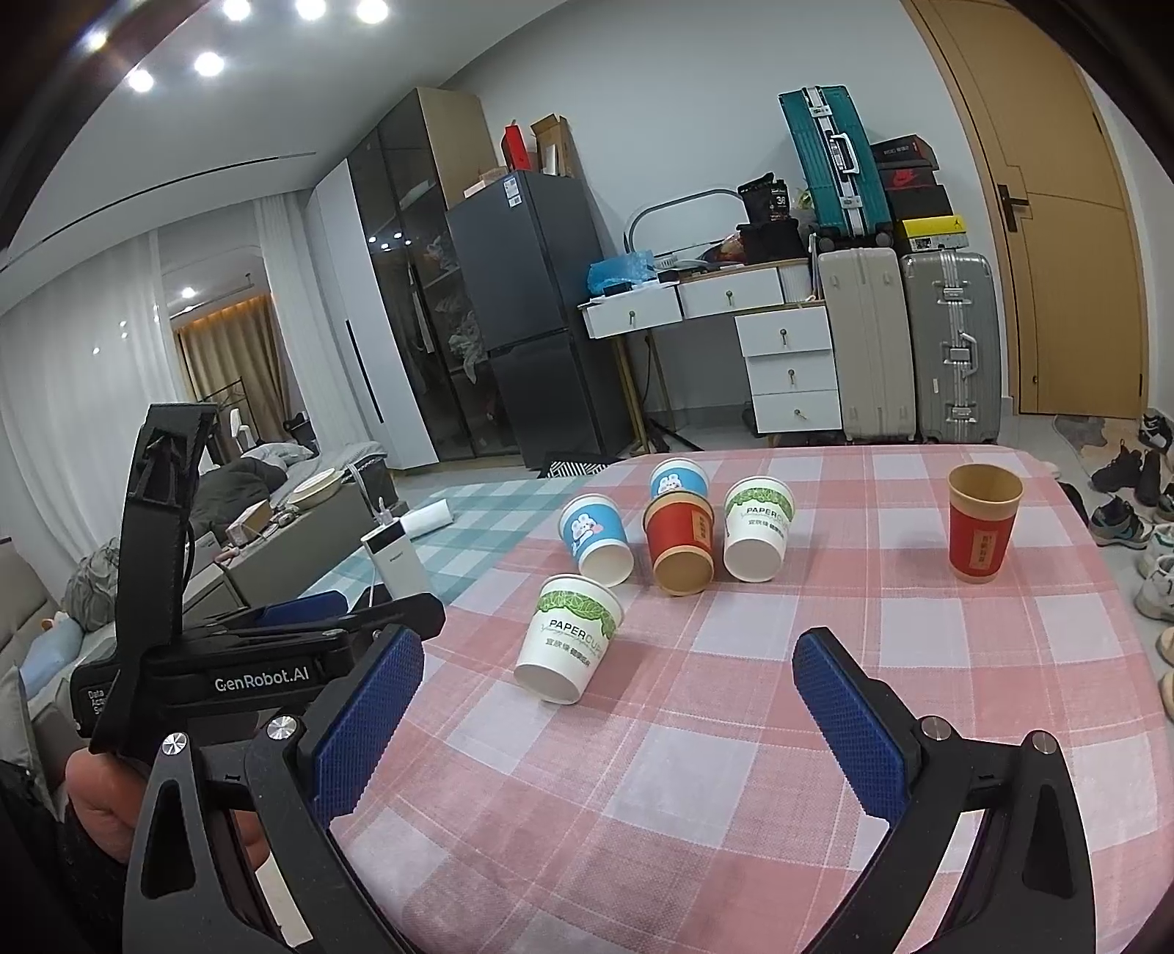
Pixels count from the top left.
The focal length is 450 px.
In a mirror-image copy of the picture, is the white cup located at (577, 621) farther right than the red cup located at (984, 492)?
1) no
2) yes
2
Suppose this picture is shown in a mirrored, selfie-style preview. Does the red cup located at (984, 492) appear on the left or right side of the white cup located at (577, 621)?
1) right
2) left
2
